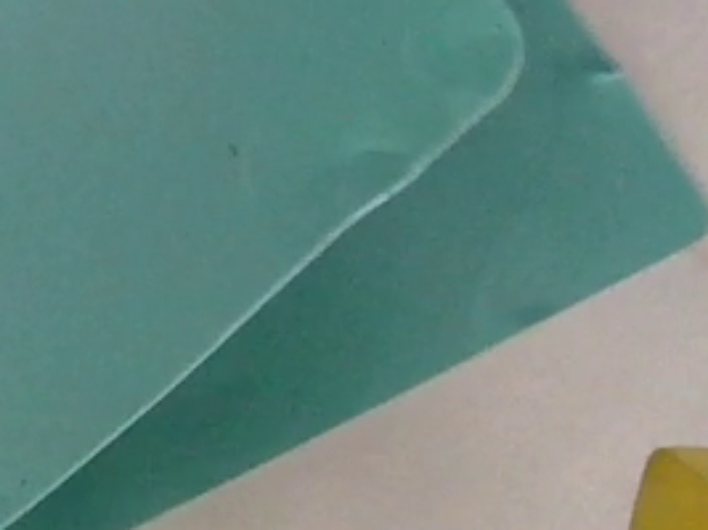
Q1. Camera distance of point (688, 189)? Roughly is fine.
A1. Point (688, 189) sits about 243 millimeters away.

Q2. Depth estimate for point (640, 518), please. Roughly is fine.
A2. Roughly 104 millimeters.

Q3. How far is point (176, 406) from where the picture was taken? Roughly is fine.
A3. I'd estimate 237 millimeters.

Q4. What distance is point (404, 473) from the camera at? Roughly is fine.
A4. Roughly 234 millimeters from the viewpoint.

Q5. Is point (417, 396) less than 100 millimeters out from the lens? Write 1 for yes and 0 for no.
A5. 0

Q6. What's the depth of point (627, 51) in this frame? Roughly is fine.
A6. It's about 250 millimeters away.

